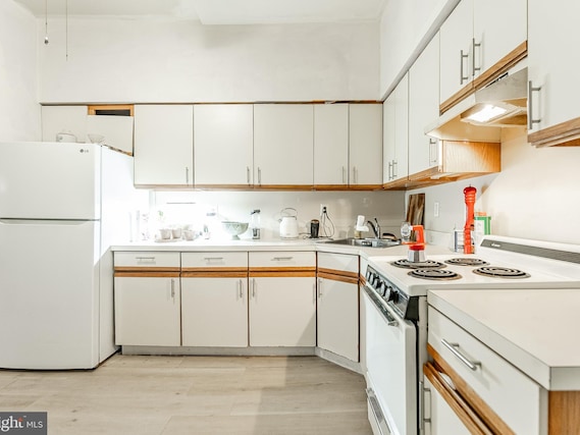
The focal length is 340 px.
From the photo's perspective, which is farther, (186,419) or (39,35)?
(39,35)

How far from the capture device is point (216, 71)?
9.82 ft

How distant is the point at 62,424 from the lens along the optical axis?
191 centimetres

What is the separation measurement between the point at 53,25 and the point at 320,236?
295 centimetres

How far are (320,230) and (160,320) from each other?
1.55 m

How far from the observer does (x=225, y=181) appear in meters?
2.99

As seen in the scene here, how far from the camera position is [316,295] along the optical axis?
8.73 feet

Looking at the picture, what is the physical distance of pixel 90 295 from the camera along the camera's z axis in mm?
2525

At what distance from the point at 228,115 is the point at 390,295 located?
225 centimetres

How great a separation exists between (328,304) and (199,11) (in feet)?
8.25

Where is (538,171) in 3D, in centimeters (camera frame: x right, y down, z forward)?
(111, -20, 149)

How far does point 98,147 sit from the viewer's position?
8.36 ft

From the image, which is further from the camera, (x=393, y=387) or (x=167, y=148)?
(x=167, y=148)

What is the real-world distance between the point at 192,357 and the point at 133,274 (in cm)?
80

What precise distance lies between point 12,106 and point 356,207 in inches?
116

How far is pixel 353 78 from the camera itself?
9.60 feet

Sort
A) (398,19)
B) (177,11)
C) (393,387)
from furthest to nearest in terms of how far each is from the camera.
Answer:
(177,11) > (398,19) > (393,387)

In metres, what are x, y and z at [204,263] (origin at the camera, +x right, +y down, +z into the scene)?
(-0.67, 0.36, 2.73)

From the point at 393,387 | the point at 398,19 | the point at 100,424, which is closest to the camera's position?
the point at 393,387

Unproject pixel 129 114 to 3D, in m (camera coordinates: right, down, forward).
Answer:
(-1.41, -0.91, 3.11)

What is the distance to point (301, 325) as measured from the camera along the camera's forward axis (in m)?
2.67

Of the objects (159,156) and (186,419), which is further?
(159,156)

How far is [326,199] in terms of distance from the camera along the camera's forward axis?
3.25m
